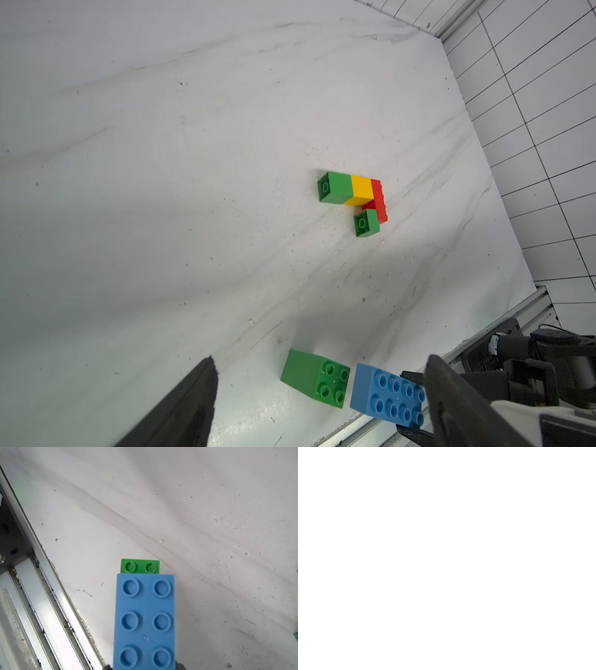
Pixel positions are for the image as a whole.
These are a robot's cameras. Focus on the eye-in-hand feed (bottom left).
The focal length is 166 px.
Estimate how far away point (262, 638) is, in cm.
19.5
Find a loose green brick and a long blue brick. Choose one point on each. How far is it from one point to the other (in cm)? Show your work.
Loose green brick: pixel (140, 566), depth: about 13.2 cm
Long blue brick: pixel (144, 637), depth: about 8.6 cm
Offset across the image: about 3.8 cm
Depth offset = 13.2 - 8.6 = 4.6 cm
Total distance = sqrt(offset across the image^2 + depth offset^2) = sqrt(3.8^2 + 4.6^2) = 6.0 cm
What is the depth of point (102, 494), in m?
0.238
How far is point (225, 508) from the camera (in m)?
0.234
